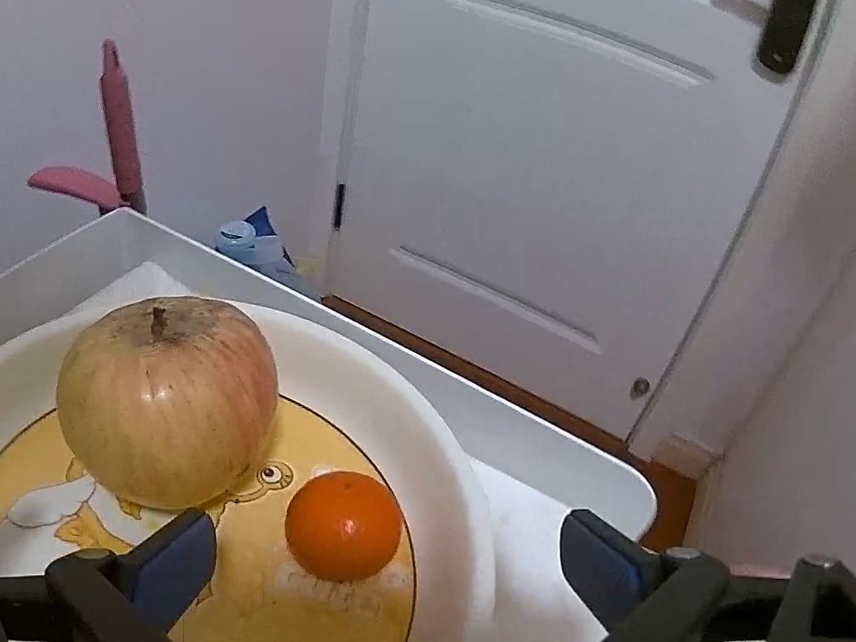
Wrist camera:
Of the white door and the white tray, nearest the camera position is the white tray.
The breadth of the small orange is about 3.7 centimeters.
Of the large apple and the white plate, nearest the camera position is the large apple.
